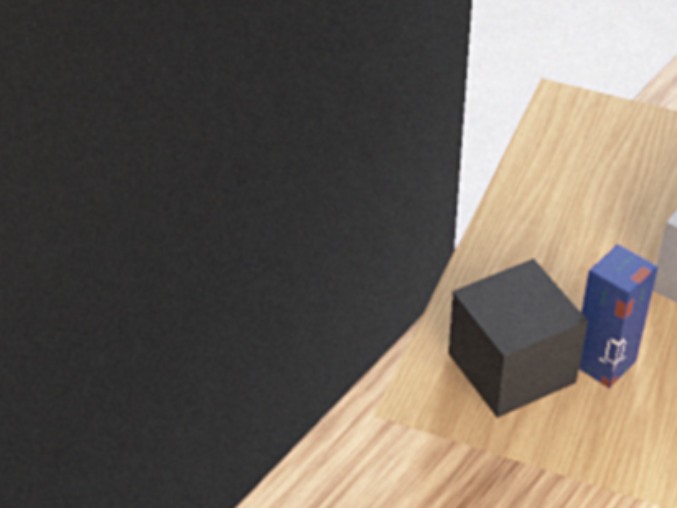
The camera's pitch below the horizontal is 45°.
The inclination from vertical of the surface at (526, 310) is 90°.
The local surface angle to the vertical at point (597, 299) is 0°.
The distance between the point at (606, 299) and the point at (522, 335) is 4.9 cm.
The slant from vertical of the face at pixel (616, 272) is 89°.
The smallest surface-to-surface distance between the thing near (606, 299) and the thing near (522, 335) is 0.5 cm.
